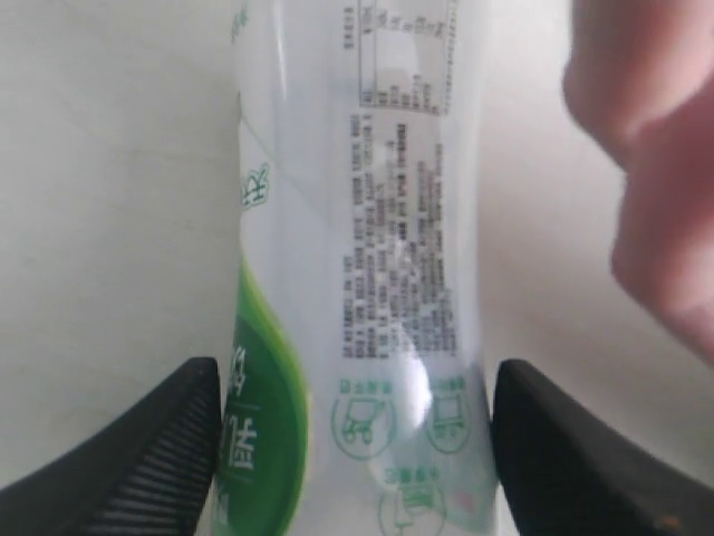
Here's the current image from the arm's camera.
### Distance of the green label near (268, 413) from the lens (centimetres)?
About 9.3 centimetres.

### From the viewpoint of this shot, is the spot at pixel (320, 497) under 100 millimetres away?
Yes.

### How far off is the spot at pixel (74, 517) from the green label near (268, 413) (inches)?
About 1.4 inches.

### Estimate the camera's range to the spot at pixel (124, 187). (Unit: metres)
About 0.156 metres.

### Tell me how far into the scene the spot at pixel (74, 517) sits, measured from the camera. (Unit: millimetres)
About 63 millimetres.

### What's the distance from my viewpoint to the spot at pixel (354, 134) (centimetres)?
About 9.6 centimetres.

